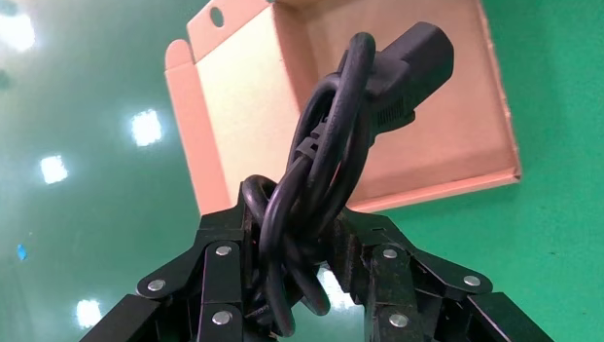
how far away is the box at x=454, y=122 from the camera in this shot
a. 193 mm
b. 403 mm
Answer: b
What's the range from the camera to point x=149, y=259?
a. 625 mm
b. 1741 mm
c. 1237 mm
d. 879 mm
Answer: a
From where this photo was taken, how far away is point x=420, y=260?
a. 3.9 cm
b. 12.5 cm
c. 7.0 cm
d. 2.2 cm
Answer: b
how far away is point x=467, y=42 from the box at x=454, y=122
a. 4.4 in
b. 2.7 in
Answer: b
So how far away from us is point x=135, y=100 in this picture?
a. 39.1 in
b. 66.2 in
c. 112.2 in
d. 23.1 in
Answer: d
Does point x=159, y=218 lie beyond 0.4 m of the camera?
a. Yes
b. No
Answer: a
